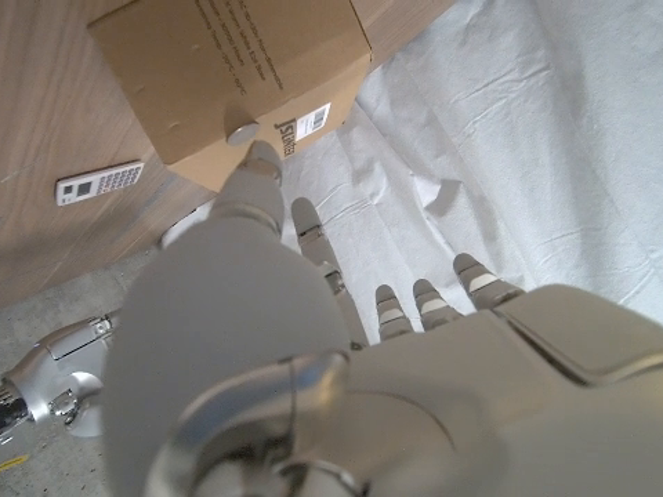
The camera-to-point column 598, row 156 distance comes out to 17.0 in.
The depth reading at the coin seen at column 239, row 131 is 7.6 in.
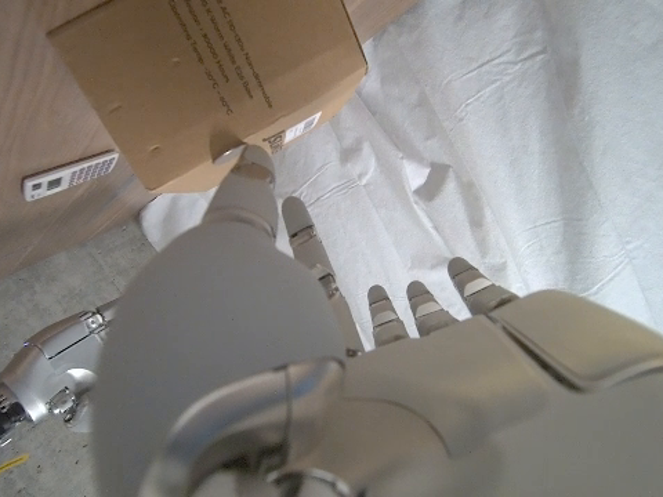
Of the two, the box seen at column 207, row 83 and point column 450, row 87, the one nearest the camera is the box seen at column 207, row 83.
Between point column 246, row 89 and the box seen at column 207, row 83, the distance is 0.8 in.
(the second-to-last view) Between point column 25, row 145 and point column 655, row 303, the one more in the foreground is point column 25, row 145.
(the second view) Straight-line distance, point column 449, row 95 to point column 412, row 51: 3.4 in.
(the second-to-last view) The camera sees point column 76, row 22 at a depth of 6.9 in.
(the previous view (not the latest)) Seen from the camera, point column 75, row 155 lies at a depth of 11.2 in.
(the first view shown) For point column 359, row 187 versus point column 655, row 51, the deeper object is point column 359, row 187.
